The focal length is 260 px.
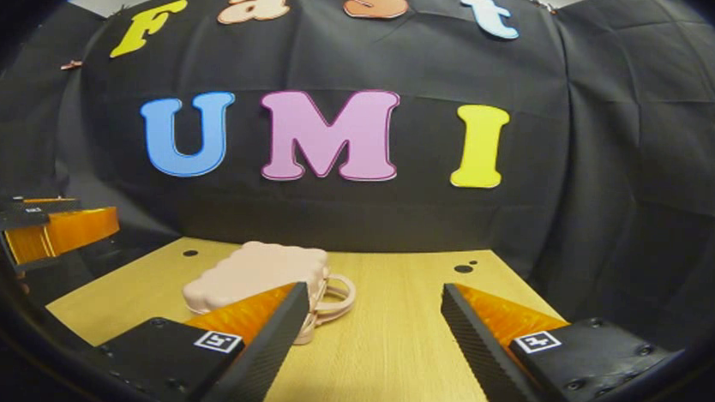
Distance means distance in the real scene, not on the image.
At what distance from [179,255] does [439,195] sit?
833 mm

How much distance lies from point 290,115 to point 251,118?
0.115m

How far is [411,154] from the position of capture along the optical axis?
67.4 cm

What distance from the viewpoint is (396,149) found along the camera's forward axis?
2.198 ft

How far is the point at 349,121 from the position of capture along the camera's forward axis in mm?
642

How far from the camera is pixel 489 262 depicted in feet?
2.309

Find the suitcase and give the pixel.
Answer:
(254,274)

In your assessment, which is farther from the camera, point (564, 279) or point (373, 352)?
point (564, 279)

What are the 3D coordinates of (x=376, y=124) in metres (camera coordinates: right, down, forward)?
(0.048, -0.224, 0.646)

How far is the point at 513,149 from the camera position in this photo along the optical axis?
664mm

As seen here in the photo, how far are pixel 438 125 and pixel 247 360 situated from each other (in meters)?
0.698

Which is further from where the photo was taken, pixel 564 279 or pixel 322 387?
pixel 564 279

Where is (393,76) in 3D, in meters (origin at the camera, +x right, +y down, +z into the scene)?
(0.091, -0.369, 0.600)

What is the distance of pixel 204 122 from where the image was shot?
2.083 feet

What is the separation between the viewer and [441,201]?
723mm

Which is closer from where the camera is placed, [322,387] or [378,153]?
[322,387]

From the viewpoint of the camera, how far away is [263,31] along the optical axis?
0.547m

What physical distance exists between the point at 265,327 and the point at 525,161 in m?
0.838
